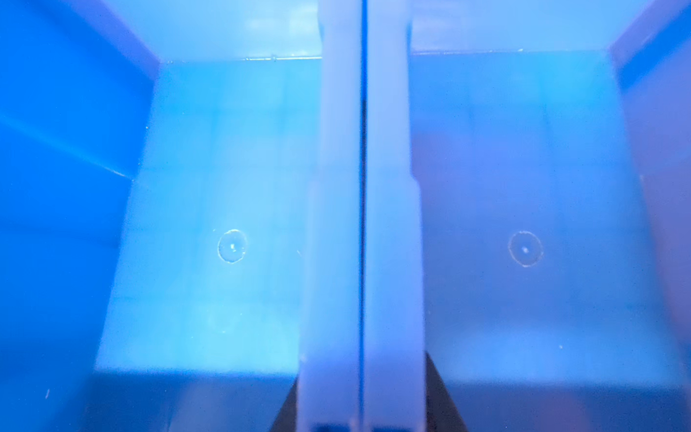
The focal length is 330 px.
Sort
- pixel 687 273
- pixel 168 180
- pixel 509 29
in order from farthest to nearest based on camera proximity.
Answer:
pixel 168 180
pixel 509 29
pixel 687 273

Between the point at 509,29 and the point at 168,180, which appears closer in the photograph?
the point at 509,29

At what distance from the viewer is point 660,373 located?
0.147 m

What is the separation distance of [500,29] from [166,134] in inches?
7.66

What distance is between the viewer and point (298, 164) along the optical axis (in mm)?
184

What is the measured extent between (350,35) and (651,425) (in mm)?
195

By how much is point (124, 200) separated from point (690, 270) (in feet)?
0.901

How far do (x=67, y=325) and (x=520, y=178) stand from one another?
0.224 metres

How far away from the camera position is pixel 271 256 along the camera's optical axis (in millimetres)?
175

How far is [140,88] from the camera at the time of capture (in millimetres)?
188

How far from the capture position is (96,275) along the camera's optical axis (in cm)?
16.8

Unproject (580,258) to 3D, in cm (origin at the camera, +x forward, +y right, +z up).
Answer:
(15.8, 11.5, -1.9)

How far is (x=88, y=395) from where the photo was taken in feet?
0.553

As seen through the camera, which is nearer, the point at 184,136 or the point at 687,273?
the point at 687,273

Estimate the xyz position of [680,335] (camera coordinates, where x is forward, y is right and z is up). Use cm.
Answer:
(14.5, 15.1, -5.0)

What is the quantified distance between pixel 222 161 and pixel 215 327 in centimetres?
8.2

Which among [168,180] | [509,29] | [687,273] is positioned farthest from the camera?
[168,180]

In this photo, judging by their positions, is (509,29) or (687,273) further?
(509,29)

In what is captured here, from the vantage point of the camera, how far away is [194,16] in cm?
16.4

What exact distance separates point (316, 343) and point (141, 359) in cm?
14.9

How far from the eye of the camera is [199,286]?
0.576 ft

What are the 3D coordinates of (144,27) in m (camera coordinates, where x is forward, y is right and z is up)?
(0.171, -0.106, 0.094)

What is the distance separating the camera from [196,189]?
0.186 meters
